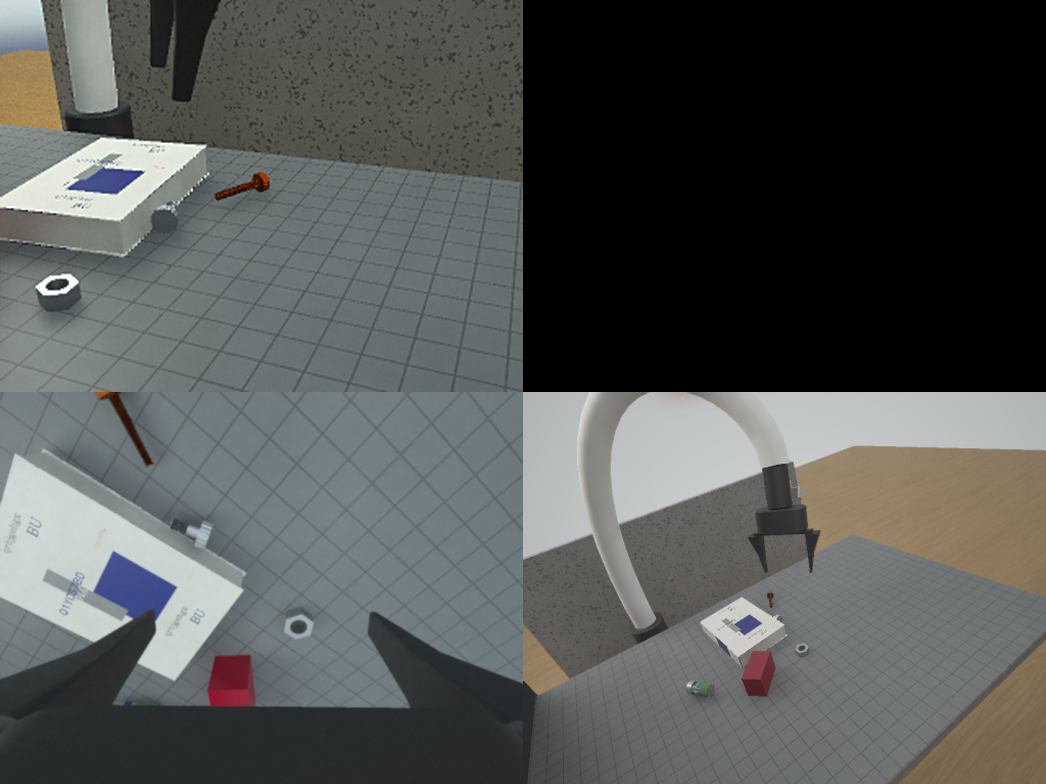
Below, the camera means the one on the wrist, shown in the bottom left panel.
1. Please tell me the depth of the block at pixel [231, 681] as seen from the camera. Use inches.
12.3 inches
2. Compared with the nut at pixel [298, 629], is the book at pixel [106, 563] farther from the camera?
No
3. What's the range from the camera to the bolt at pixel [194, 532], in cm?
26.2 centimeters
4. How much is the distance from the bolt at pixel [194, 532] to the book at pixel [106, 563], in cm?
7.4 centimeters
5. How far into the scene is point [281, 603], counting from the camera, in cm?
31.3 centimeters
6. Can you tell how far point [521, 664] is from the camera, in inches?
13.4 inches
